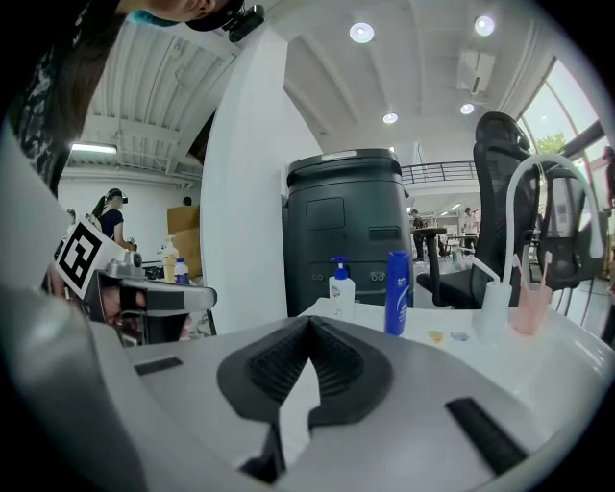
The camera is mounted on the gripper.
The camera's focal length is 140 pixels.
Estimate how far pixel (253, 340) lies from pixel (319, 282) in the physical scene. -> 53.2 centimeters
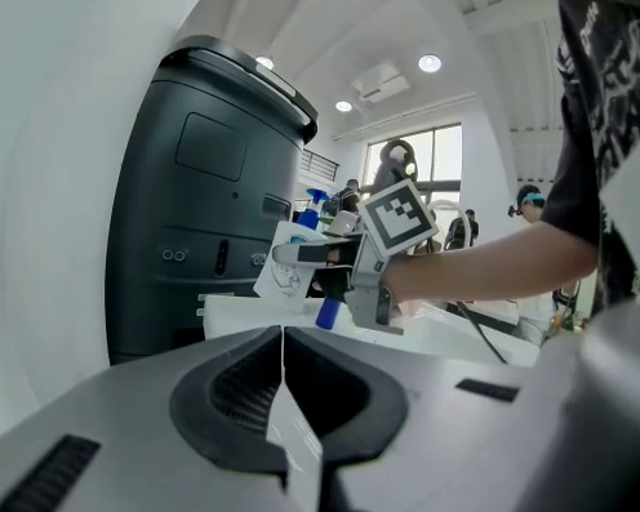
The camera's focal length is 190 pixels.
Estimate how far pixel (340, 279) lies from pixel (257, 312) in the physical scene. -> 16.1 centimeters
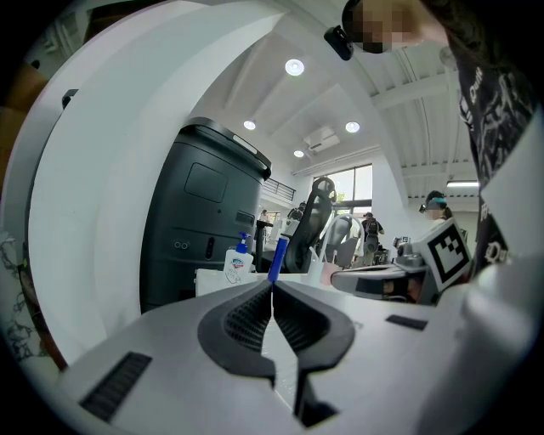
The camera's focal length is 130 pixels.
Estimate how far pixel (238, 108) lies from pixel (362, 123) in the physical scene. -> 500.9 centimeters
